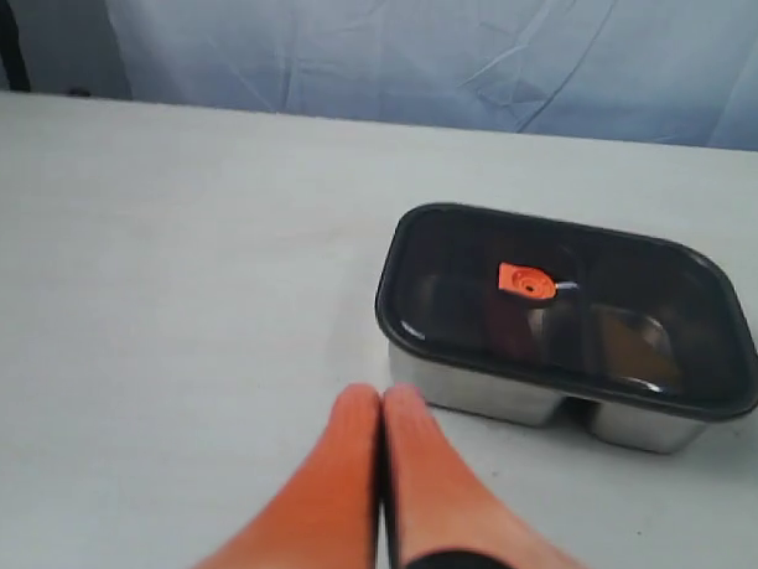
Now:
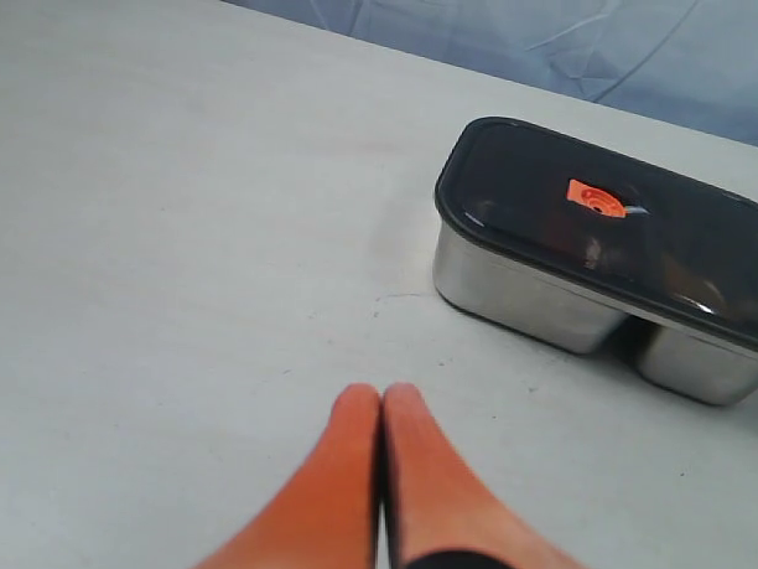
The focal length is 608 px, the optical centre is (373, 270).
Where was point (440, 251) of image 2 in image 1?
[391, 356]
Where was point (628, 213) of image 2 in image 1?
[558, 289]
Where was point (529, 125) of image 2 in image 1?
[457, 207]
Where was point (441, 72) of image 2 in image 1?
[375, 131]
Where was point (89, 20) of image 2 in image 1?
[26, 151]
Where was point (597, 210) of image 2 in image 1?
[529, 290]
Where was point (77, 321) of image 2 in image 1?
[63, 501]
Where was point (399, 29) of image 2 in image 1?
[329, 87]
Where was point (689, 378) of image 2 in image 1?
[636, 436]
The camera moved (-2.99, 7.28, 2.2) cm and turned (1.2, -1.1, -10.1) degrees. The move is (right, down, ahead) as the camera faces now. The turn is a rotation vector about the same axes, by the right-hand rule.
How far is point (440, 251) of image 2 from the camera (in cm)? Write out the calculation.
Same point in image 1: (391, 356)
Lens distortion: small
Without the rotation = (391, 356) rotated by (-1.2, 1.1, 10.1) degrees = (386, 372)
Disparity in y = 372 - 251 = 121 px
Pixels from centre = 372 - 270 = 102 px
Depth = (focal length * move down - pixels from centre * move ahead) / disparity = (608 * 7.28 - 102 * 2.2) / 121 = (4426.24 - 224.4) / 121 = 4201.84 / 121 = 34.7 cm
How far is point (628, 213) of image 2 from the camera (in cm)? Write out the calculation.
Same point in image 1: (558, 289)
Lens distortion: small
Without the rotation = (558, 289) rotated by (-1.2, 1.1, 10.1) degrees = (564, 335)
Disparity in y = 335 - 213 = 122 px
Pixels from centre = 335 - 270 = 65 px
Depth = (focal length * move down - pixels from centre * move ahead) / disparity = (608 * 7.28 - 65 * 2.2) / 122 = (4426.24 - 143) / 122 = 4283.24 / 122 = 35.1 cm
